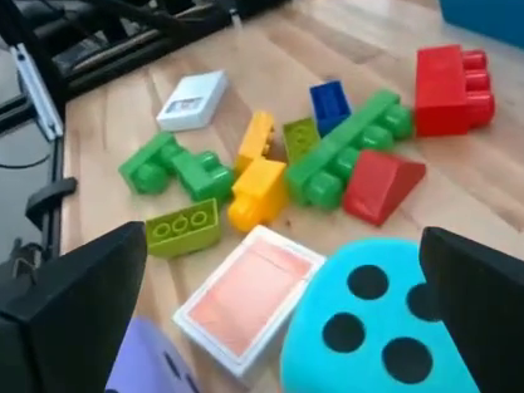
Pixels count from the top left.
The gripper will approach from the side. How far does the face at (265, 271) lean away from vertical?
89 deg
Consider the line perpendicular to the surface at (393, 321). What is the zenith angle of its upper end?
2 deg
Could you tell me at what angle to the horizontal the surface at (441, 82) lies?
0 deg
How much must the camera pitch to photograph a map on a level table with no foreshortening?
47 deg
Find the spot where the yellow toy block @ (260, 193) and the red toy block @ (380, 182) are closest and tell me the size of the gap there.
45 mm
